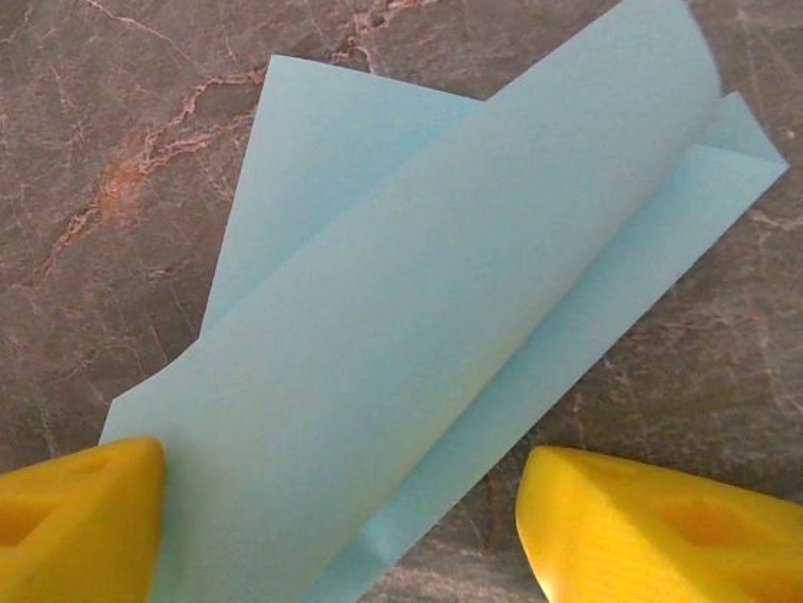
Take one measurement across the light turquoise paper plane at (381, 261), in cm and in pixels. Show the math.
True size ≈ 7.1 cm
Opposite edges: (253, 134), (538, 417)
Size in the image = √((538 − 253)² + (417 − 134)²) = 402 px
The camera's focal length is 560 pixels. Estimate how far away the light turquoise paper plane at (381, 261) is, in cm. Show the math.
Distance = focal length × true size / size in the image = 560 × 7.1 / 402 = 9.9 cm
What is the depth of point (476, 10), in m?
0.09
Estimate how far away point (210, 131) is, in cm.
11.2
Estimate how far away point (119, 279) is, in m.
0.12
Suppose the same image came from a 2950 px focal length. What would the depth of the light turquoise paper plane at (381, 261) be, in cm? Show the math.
Distance = focal length × true size / size in the image = 2950 × 7.1 / 402 = 52.1 cm
